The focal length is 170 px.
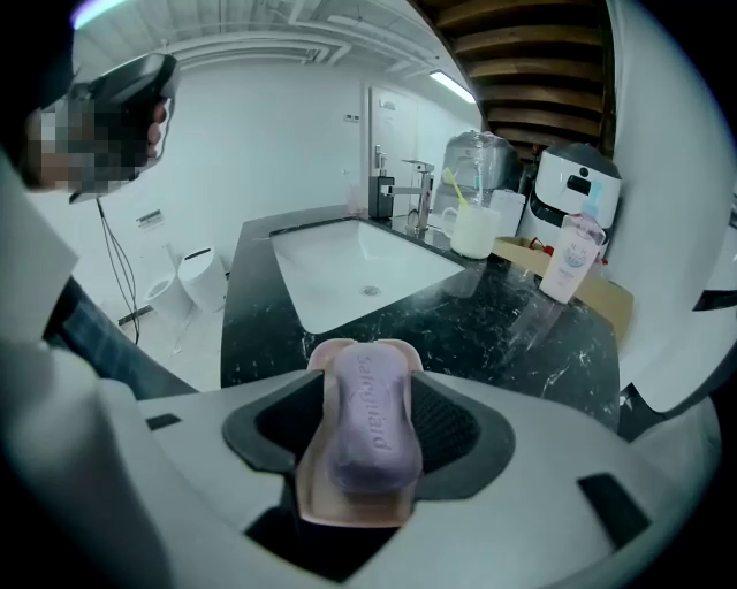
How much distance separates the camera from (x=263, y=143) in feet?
4.623

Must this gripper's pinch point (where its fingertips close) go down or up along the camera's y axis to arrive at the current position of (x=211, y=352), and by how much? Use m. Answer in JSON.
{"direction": "down", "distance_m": 0.463}

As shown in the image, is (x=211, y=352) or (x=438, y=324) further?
(x=211, y=352)

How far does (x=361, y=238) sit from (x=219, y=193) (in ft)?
6.504

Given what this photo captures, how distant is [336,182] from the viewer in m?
2.126

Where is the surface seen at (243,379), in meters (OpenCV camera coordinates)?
(-0.107, 0.078, 0.122)

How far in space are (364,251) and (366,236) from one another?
0.170ft

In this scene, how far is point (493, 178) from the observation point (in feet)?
3.137

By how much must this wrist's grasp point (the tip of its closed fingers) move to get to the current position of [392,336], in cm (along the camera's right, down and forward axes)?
(3.2, -0.7, 5.8)

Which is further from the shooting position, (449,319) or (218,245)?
(218,245)

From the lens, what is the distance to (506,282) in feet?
0.805

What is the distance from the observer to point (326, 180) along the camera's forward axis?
203.9 centimetres

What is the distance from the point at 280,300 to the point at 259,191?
2171 mm

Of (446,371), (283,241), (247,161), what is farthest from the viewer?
(247,161)

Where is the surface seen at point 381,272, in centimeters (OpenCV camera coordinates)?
(4.4, -5.2, 51.5)

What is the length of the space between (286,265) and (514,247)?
735 millimetres

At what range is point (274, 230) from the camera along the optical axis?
0.468m

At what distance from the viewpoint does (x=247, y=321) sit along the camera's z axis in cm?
17.7

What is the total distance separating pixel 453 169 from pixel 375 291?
1322mm

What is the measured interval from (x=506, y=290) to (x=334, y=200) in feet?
8.091

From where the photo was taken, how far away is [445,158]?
3.746 ft

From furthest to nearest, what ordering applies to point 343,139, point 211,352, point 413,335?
point 343,139 > point 211,352 > point 413,335

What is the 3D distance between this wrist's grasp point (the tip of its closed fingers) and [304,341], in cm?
7.5

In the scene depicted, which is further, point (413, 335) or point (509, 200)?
point (509, 200)

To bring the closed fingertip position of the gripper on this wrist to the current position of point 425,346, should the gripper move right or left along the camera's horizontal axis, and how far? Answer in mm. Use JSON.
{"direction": "right", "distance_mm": 62}

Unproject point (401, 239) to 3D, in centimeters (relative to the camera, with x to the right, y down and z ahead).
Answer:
(9.1, -13.2, 44.5)

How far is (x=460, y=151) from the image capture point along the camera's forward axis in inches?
40.00
